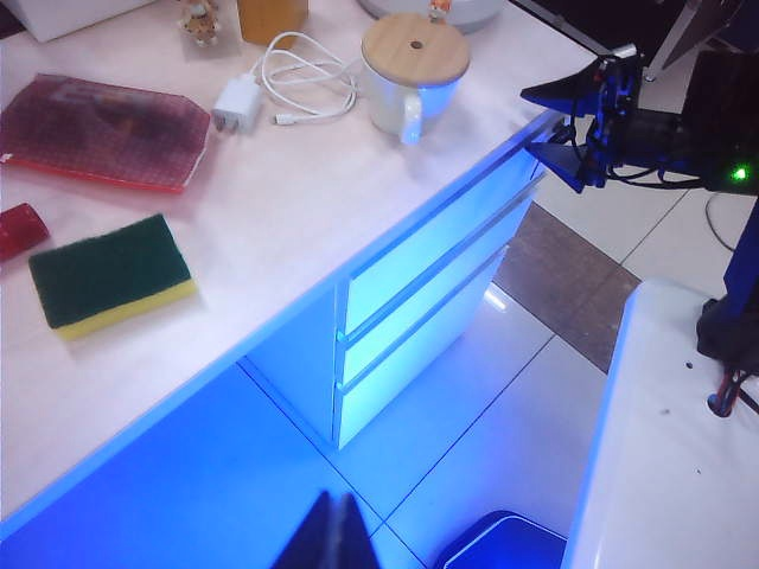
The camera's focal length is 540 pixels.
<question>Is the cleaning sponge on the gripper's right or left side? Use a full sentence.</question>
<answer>Relative to my fingers, the cleaning sponge is on my left.</answer>
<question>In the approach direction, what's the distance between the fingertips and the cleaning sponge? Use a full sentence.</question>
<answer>Depth-wise, along the approach, the cleaning sponge lies in front of the fingers by 29.6 centimetres.</answer>
